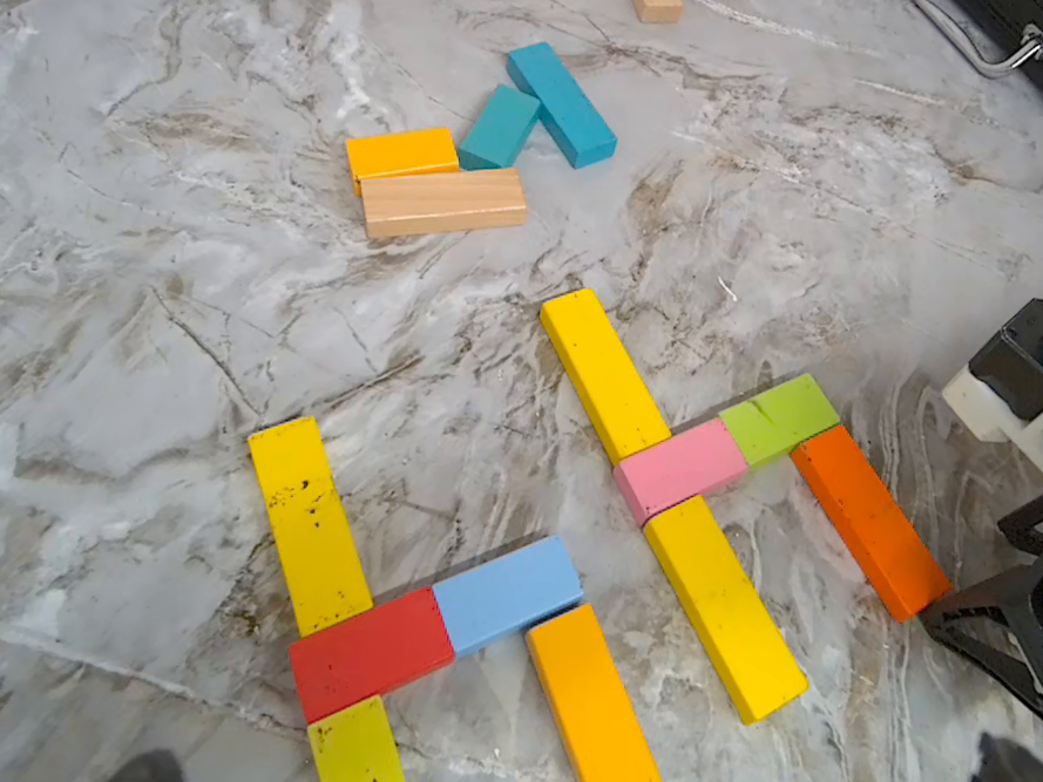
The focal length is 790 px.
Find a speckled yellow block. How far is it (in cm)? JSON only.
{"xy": [305, 524], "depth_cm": 33.6}
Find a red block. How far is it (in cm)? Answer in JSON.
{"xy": [368, 652], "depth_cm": 31.4}
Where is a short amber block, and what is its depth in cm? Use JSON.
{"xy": [403, 150], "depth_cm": 44.8}
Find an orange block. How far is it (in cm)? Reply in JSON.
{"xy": [867, 521], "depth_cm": 38.1}
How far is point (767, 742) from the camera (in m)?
0.337
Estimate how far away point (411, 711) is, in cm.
32.0
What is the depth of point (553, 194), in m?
0.471
